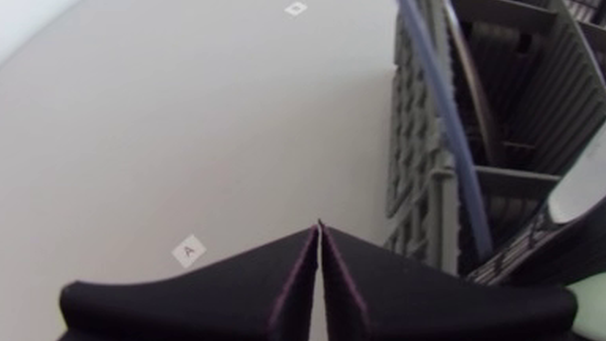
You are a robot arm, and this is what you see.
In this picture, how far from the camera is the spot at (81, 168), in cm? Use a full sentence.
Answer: The spot at (81, 168) lies at roughly 24.1 cm from the camera.
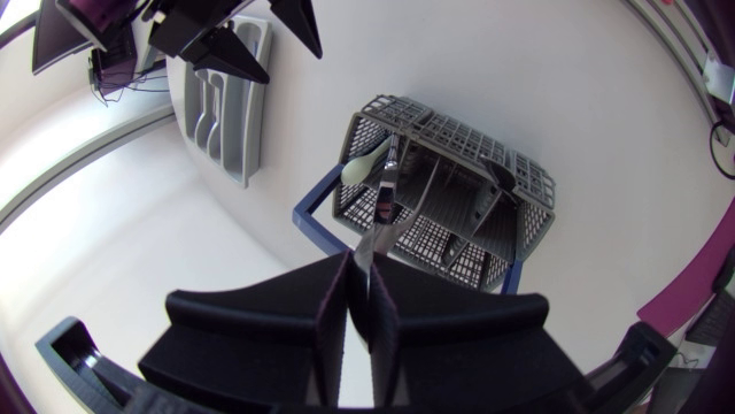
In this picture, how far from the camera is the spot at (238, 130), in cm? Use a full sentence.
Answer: The spot at (238, 130) lies at roughly 53.0 cm from the camera.
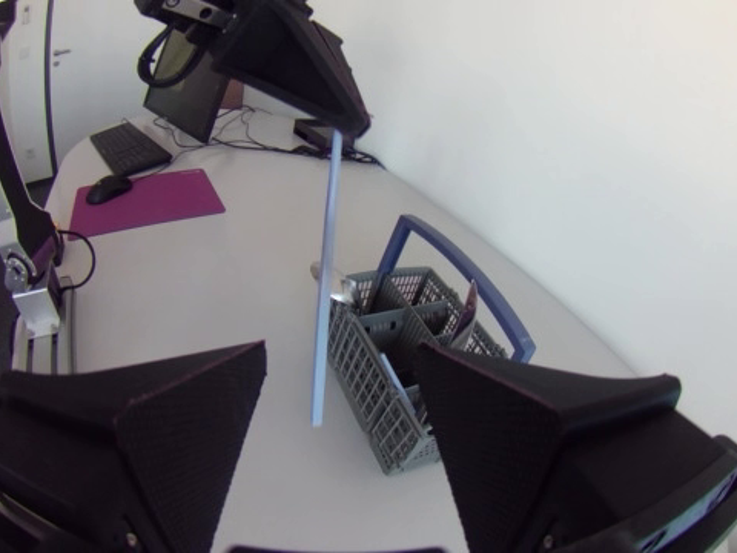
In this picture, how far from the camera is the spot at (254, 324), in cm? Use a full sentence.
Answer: The spot at (254, 324) lies at roughly 47.8 cm from the camera.
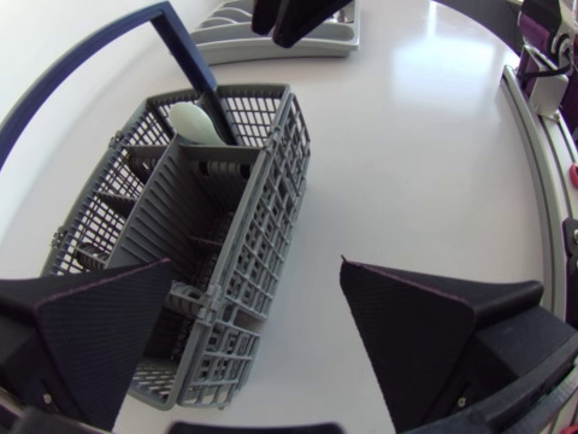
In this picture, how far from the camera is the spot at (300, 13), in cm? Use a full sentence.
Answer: The spot at (300, 13) lies at roughly 11.1 cm from the camera.
